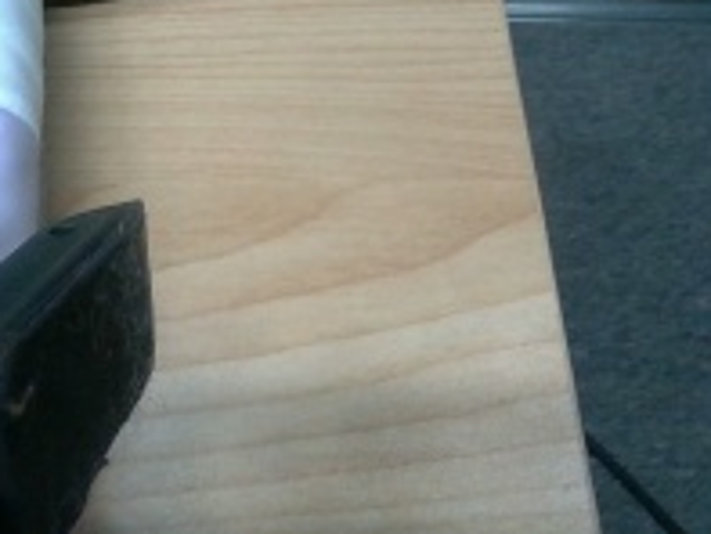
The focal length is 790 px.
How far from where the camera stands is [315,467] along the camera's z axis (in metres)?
0.125

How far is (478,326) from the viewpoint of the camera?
140 millimetres

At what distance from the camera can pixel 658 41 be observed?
3.781 feet

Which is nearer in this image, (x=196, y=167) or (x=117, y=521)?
(x=117, y=521)

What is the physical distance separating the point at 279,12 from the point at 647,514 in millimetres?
674

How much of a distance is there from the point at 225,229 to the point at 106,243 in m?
0.073

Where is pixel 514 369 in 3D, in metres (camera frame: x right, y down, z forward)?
(0.027, 0.017, 0.135)

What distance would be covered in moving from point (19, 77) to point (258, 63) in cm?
5.7

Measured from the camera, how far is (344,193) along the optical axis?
0.161m

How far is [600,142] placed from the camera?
1023 millimetres

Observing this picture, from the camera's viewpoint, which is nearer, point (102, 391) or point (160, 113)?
point (102, 391)

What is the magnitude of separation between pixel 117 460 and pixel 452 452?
0.053m

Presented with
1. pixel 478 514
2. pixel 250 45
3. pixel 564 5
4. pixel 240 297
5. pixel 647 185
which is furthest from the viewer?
pixel 564 5

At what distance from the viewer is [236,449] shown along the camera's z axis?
0.418 feet

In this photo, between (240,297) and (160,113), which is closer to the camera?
(240,297)

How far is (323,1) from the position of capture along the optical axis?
8.03 inches

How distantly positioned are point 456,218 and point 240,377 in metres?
0.053

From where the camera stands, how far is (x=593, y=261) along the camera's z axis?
35.56 inches

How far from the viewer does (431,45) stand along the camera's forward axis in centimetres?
19.1

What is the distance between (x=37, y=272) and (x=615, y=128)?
105.2cm

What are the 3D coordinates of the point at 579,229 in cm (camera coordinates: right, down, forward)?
(26.9, -4.6, 93.4)

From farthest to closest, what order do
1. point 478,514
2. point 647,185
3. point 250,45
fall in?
point 647,185, point 250,45, point 478,514

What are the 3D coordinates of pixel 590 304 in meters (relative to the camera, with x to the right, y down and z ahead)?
(0.261, 0.041, 0.869)
